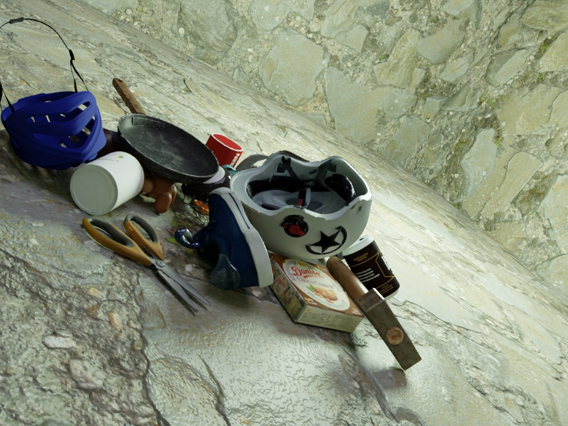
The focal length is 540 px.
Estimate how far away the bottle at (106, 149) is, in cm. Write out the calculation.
Edge pixels: (70, 137), (128, 152)
Actual size across the view ≈ 11.1 cm
Apparent size = sqrt((128 - 70)^2 + (152 - 137)^2) = 60 px
Distance from the camera = focal length * actual size / apparent size = 540 * 11.1 / 60 = 99.9 cm
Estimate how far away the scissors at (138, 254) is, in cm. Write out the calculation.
Edge pixels: (84, 217), (208, 307)
Actual size across the view ≈ 22.1 cm
Apparent size = sqrt((208 - 84)^2 + (307 - 217)^2) = 153 px
Distance from the camera = focal length * actual size / apparent size = 540 * 22.1 / 153 = 78.0 cm
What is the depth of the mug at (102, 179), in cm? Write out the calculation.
Edge pixels: (73, 200), (141, 165)
Actual size across the view ≈ 12.1 cm
Apparent size = sqrt((141 - 73)^2 + (200 - 165)^2) = 76 px
Distance from the camera = focal length * actual size / apparent size = 540 * 12.1 / 76 = 86.0 cm
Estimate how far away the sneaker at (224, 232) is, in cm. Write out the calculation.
Edge pixels: (208, 199), (273, 280)
Actual size across the view ≈ 17.3 cm
Apparent size = sqrt((273 - 208)^2 + (280 - 199)^2) = 104 px
Distance from the camera = focal length * actual size / apparent size = 540 * 17.3 / 104 = 89.8 cm
